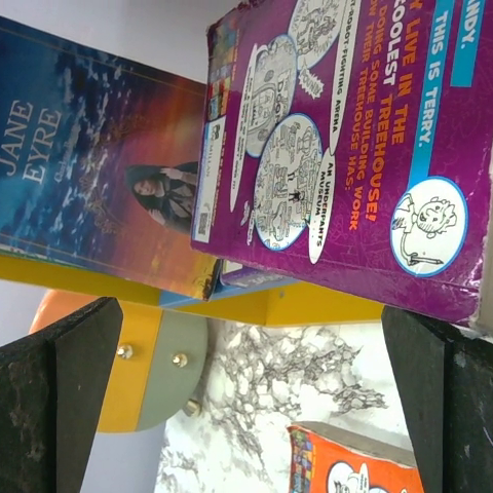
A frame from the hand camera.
Which one's closer to the fingers, the orange book at column 343, row 462 or the purple paperback at column 357, row 84?
purple paperback
